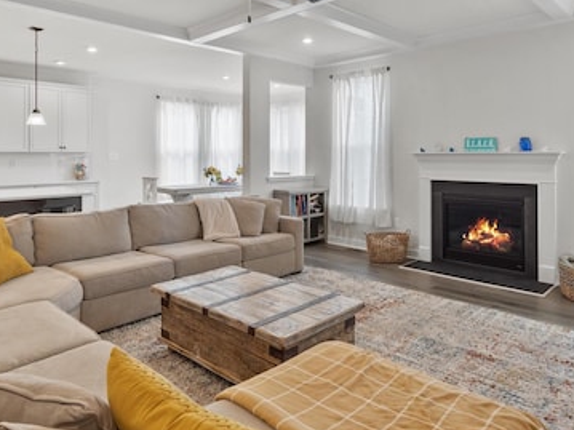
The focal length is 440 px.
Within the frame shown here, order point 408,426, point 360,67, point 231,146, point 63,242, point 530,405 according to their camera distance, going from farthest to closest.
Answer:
point 231,146, point 360,67, point 63,242, point 530,405, point 408,426

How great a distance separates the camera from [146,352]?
3.03 m

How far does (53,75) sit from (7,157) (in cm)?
144

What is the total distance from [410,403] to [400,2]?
341 cm

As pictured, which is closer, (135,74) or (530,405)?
(530,405)

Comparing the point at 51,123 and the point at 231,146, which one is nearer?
the point at 51,123

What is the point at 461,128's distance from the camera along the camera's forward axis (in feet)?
15.8

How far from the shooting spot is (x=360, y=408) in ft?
5.12

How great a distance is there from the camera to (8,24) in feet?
15.2

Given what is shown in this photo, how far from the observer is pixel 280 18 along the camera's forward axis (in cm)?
389

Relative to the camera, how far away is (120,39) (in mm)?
5058

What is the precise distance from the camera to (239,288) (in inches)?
115

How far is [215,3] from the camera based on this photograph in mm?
3871

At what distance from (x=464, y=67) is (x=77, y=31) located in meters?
4.38

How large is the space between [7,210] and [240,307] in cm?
324

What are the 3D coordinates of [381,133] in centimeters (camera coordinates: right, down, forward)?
(123, -108, 550)

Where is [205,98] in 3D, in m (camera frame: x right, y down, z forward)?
(-1.65, -2.45, 8.84)

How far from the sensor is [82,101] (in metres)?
7.19

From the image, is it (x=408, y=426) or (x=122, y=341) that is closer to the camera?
(x=408, y=426)

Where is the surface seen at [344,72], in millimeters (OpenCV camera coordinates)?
(814, -2012, 5844)

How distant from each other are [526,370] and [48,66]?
24.4 ft

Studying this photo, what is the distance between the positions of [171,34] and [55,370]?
12.5 ft

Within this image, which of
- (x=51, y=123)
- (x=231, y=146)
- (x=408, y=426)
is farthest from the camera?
(x=231, y=146)
